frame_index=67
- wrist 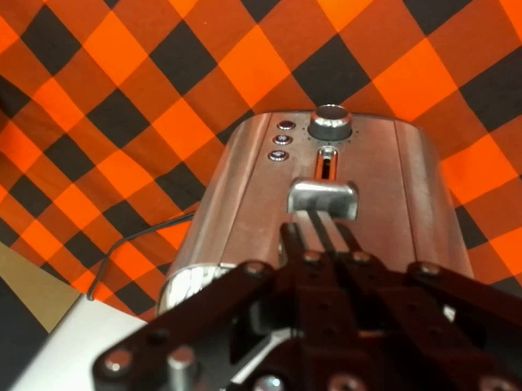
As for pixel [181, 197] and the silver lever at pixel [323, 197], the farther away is pixel [181, 197].
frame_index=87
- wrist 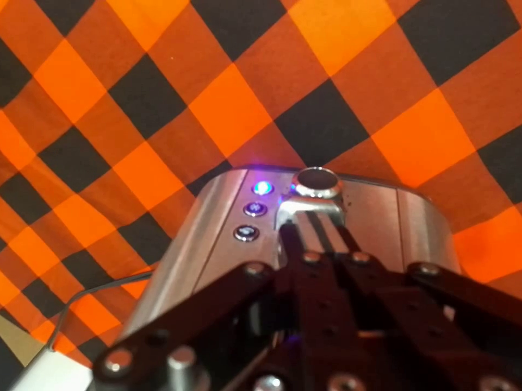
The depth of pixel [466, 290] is 0.115 m.
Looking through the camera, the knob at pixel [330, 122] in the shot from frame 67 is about 0.244 m away.
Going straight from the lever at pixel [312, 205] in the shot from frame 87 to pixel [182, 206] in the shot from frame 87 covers 0.135 m.
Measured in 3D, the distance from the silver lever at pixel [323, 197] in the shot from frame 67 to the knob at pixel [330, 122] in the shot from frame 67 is 0.086 m.
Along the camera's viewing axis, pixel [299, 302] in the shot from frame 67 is 0.100 m out.
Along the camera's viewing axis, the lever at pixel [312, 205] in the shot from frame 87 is 0.174 m out.
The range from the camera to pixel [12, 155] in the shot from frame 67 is 0.381 m.
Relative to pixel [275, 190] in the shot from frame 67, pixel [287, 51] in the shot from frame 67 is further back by 0.063 m.
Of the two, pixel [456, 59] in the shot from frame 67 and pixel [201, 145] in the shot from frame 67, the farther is pixel [201, 145] in the shot from frame 67.
